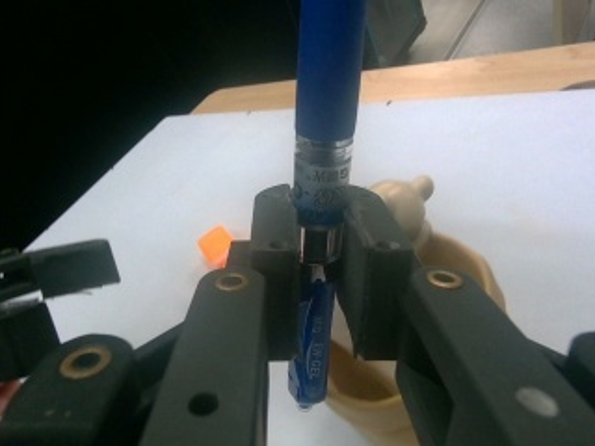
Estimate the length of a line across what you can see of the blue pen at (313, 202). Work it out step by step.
Actual span: about 1.0 cm
Endpoints: (294, 201), (344, 205)
Span in pixels = sqrt((344 - 294)^2 + (205 - 201)^2) = 50 px
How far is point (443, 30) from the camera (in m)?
1.903
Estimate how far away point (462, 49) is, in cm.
171.2
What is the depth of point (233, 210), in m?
0.377
